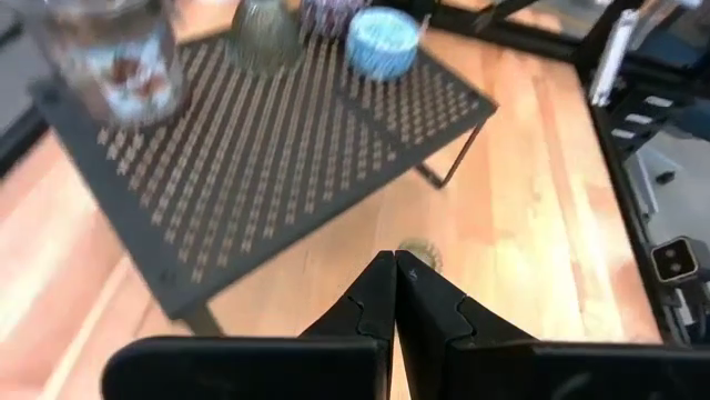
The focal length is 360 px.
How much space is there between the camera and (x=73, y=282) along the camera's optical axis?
0.316 meters

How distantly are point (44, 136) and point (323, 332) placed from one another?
483 millimetres

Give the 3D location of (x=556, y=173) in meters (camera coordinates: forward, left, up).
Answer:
(0.501, -0.278, 0.042)

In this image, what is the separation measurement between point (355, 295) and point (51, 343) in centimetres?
34.0

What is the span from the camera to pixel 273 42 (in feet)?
0.964

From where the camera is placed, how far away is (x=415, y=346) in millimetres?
78

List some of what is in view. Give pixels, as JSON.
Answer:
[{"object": "olive-green holder", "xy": [419, 255]}]

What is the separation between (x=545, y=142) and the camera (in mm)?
534

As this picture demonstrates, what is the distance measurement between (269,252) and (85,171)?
0.130 m

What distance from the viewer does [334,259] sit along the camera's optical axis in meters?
0.371

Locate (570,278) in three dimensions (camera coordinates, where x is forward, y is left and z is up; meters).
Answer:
(0.413, -0.246, -0.086)

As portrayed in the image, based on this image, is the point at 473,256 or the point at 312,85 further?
the point at 473,256

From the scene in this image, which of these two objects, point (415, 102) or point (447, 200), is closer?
point (415, 102)

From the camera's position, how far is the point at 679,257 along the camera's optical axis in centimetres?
41.2

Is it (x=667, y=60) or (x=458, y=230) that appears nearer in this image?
(x=458, y=230)

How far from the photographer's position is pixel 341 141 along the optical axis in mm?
279

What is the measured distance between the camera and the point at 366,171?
266 millimetres

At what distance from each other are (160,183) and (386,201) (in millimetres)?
251
